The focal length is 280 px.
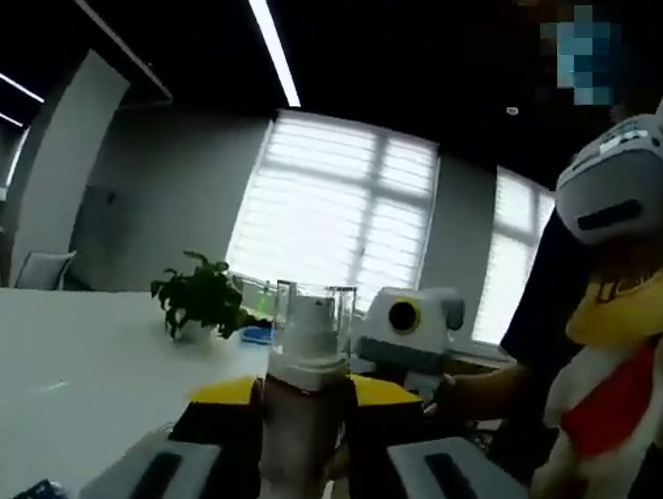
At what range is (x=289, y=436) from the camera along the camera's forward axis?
9.5cm

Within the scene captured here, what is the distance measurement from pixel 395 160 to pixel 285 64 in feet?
4.505

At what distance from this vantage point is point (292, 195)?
8.478 feet

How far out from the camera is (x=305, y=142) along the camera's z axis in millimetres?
2640

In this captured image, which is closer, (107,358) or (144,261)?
(107,358)

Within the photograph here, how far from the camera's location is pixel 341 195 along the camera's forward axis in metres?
2.562

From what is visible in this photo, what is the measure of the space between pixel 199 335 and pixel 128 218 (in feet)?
8.205

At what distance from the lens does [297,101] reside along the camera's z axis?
7.441 feet

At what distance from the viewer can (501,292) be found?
2.340 m

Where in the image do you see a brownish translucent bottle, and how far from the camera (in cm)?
(298,431), 9.5 cm

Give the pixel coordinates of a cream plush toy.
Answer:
[611,393]

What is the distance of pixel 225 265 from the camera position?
3.510 feet

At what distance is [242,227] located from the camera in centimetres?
257.3

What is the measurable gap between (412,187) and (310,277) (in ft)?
4.223

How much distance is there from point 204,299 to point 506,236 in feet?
8.874

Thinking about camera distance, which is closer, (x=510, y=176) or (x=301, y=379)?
(x=301, y=379)

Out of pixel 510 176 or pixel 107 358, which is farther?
pixel 510 176

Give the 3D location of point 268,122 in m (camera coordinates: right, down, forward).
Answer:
(-0.641, -1.352, 2.658)

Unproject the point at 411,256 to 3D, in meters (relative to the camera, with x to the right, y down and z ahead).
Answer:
(0.739, 0.059, 2.482)

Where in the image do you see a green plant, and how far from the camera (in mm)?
[200,292], 880 mm
